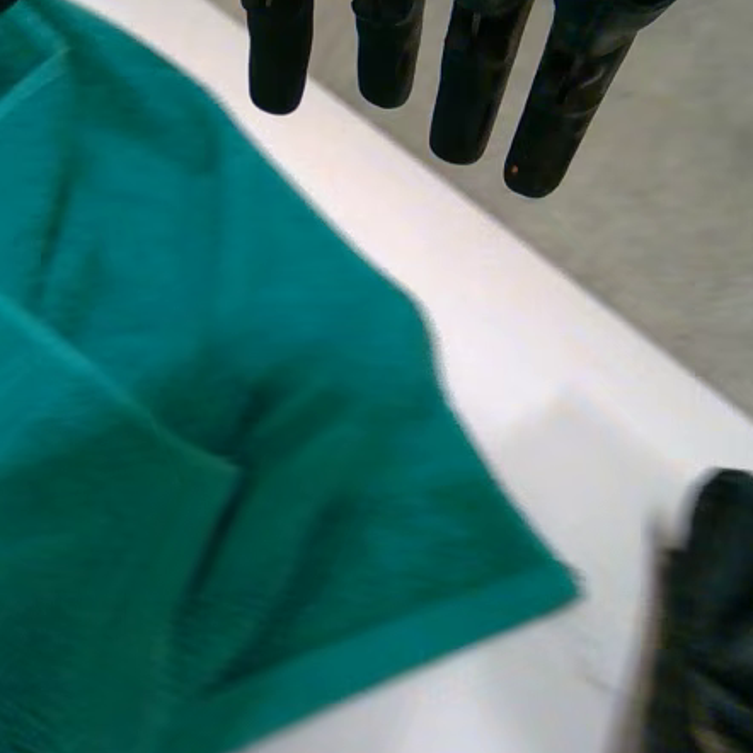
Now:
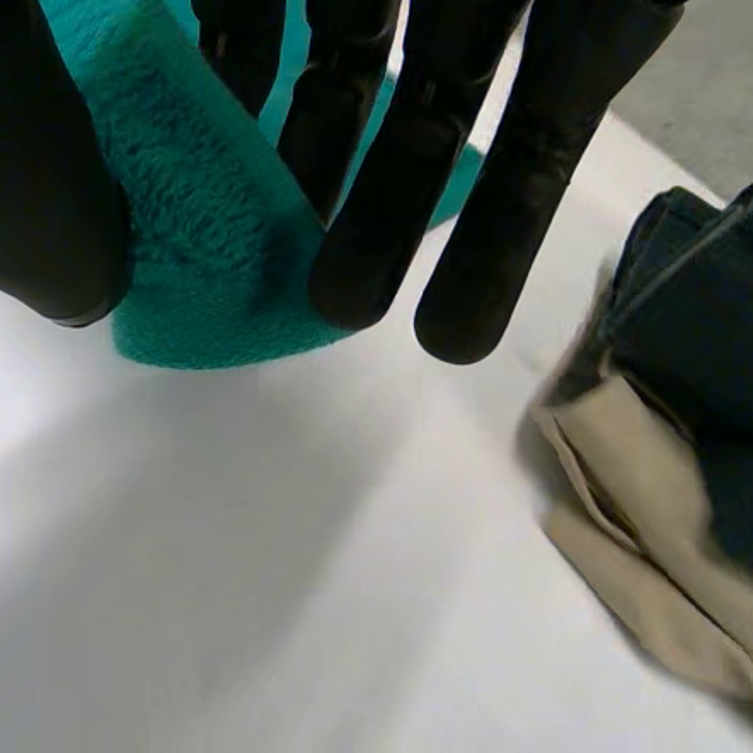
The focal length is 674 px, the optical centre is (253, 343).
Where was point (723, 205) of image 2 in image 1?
[743, 418]
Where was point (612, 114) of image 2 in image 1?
[622, 319]
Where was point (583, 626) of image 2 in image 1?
out of view
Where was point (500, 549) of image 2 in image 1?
out of view
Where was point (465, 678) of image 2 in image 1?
out of view
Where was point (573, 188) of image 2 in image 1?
[601, 420]
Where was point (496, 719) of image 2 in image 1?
out of view
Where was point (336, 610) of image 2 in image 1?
out of view
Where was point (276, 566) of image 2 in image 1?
out of view
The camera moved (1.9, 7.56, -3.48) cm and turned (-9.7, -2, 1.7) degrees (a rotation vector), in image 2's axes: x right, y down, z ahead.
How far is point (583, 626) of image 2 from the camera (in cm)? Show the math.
Match in image 1: out of view, so can't triangulate
Depth ≈ 23.2 cm
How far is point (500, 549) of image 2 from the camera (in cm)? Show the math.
Match in image 1: out of view, so can't triangulate
Depth ≈ 23.8 cm
